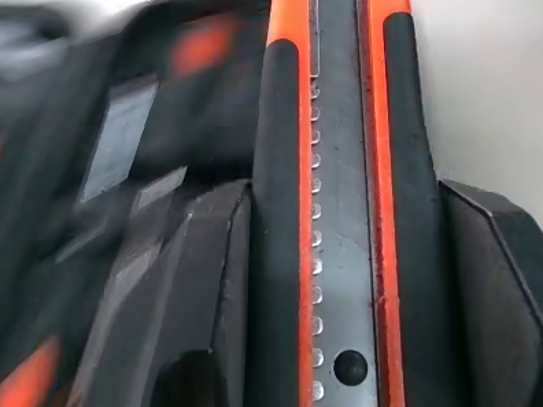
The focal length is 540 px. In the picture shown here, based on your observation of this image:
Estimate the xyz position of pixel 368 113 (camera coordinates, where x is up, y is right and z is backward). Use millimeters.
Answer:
(17, 18, -98)

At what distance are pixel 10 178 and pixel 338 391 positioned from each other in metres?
0.18

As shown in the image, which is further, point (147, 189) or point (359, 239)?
point (147, 189)

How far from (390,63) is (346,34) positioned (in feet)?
0.04

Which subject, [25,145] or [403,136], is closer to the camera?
[403,136]

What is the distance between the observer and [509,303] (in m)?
0.06

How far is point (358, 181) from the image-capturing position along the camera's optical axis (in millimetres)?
93

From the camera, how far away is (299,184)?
0.09m

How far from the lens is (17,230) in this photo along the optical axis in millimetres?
196

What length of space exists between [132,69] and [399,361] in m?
0.21

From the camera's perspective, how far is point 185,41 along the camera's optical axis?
25.8 cm

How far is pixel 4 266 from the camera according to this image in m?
0.19

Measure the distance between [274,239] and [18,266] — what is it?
13.7cm

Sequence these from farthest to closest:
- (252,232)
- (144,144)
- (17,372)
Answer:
(144,144) > (17,372) > (252,232)

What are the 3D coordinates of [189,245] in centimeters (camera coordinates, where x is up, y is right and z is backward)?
(-0.5, -1.0, -7.1)

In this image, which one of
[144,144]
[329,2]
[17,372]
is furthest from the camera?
[144,144]

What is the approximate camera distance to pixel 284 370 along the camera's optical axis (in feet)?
0.24

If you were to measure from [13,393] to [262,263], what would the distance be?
12.1 cm

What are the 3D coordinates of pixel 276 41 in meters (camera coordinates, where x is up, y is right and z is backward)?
(0.032, 0.001, -0.106)

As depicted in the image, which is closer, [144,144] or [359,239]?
[359,239]

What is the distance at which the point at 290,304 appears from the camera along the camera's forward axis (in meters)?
0.08

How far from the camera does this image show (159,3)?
26.7 centimetres

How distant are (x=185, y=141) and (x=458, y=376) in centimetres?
16.3
